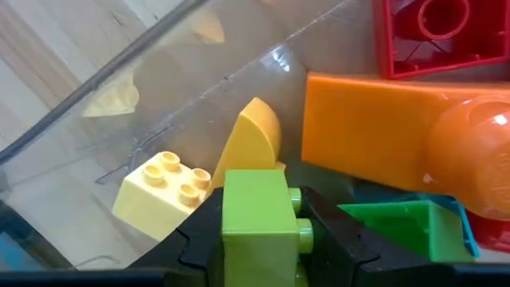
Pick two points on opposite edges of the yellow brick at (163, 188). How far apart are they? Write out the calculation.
Real size: about 3.3 cm
Edge pixels: (141, 229), (179, 161)
Size in pixels = sqrt((179 - 141)^2 + (229 - 161)^2) = 78 px
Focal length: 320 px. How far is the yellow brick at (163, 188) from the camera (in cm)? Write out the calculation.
Depth = focal length * real size / size in pixels = 320 * 3.3 / 78 = 13.5 cm
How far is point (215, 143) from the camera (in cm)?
14.7
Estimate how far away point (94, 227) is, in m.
0.181
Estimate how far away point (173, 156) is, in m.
0.145
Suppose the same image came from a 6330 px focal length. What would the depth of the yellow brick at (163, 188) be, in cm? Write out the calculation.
Depth = focal length * real size / size in pixels = 6330 * 3.3 / 78 = 267.8 cm
